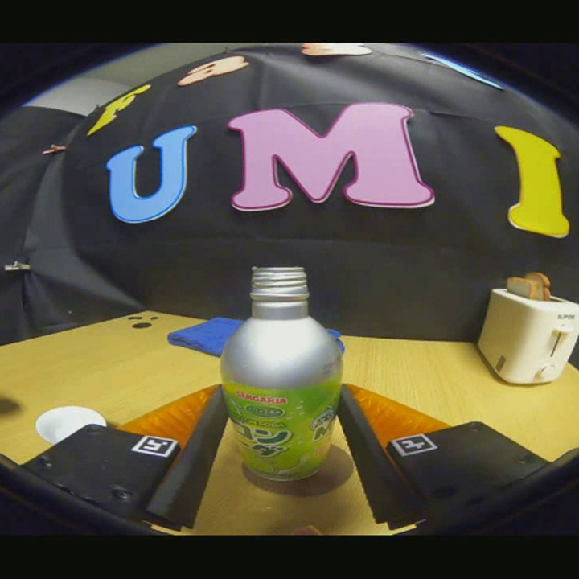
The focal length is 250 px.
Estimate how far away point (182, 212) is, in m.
0.481
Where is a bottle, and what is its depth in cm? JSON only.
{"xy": [282, 355], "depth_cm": 10.7}
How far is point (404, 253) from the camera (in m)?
0.390
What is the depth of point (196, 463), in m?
0.069
